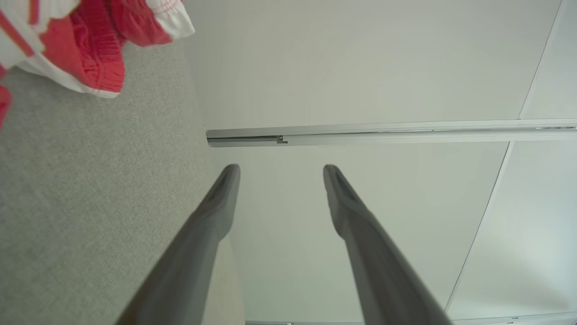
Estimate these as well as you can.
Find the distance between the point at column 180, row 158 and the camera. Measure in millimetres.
Approx. 306 millimetres
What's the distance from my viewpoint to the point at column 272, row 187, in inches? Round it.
Approx. 33 inches
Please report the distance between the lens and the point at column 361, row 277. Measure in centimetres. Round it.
Approx. 7 centimetres
